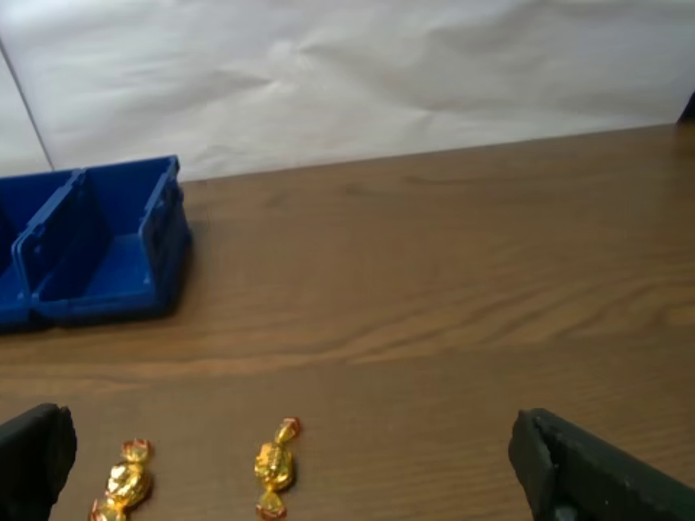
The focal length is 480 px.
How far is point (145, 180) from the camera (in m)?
0.464
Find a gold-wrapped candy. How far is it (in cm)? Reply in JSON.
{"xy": [131, 476], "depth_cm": 26.0}
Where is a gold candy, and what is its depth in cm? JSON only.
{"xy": [275, 472], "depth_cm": 25.5}
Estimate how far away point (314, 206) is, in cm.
51.8
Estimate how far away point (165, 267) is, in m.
0.387
